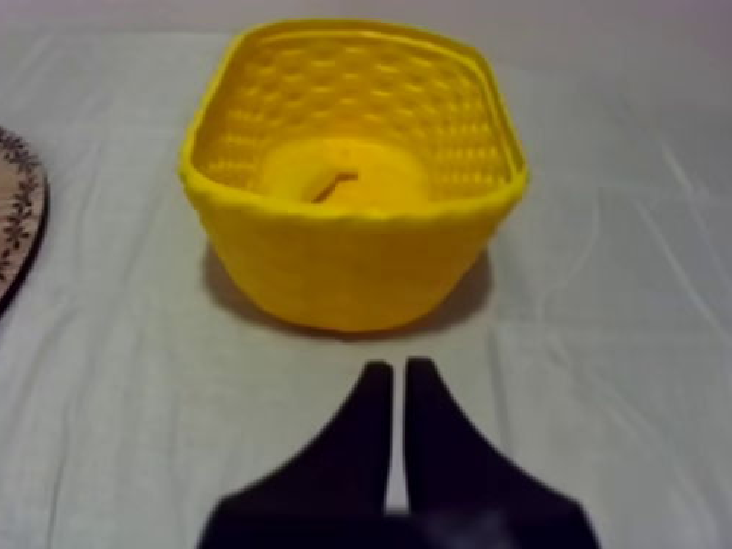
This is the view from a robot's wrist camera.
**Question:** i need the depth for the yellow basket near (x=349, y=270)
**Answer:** approximately 27.4 cm

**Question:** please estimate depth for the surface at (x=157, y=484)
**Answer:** approximately 25.6 cm

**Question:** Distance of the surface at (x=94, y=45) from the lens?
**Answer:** approximately 54.2 cm

